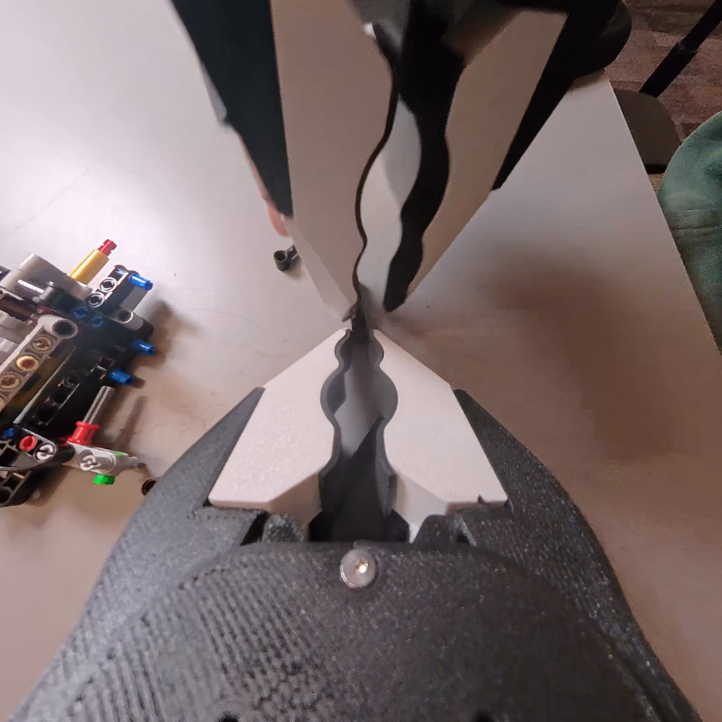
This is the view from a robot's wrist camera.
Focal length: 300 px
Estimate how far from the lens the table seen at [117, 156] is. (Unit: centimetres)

17.8 centimetres.

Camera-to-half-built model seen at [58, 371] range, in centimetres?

12.3 centimetres.

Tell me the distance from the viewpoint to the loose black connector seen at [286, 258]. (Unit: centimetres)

15.8 centimetres.

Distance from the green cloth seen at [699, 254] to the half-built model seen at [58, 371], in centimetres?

35.0 centimetres.

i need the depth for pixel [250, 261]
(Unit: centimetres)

16.5 centimetres.

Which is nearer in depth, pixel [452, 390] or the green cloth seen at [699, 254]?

Pixel [452, 390].

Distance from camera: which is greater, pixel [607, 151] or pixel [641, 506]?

Pixel [607, 151].

